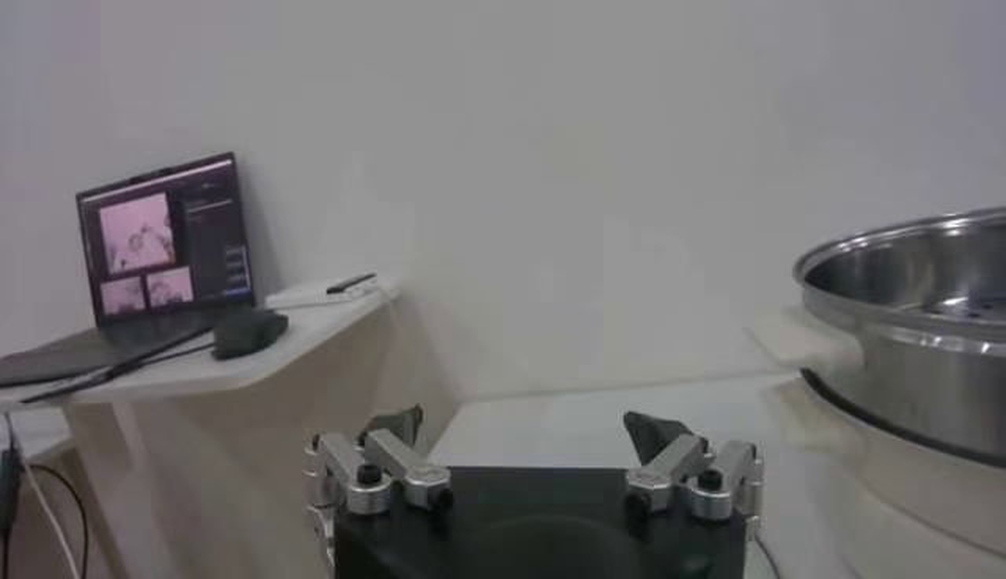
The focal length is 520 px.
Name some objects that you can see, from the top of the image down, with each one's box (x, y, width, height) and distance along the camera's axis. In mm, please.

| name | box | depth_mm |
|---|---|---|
| black laptop | [0, 154, 255, 233] | 892 |
| silver metal steamer pot | [794, 208, 212, 259] | 414 |
| black computer mouse | [212, 310, 76, 50] | 564 |

